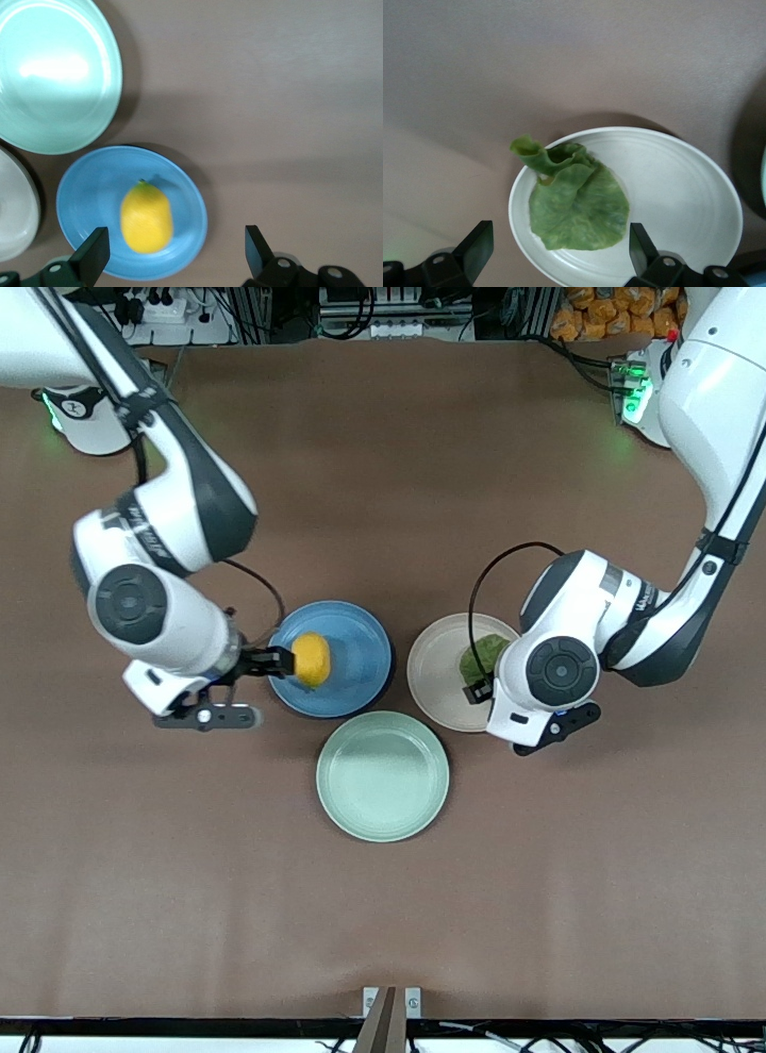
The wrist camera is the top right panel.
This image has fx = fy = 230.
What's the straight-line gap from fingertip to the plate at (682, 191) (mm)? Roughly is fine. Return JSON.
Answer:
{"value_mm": 110}
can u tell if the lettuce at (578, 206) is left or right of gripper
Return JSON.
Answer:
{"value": "right"}
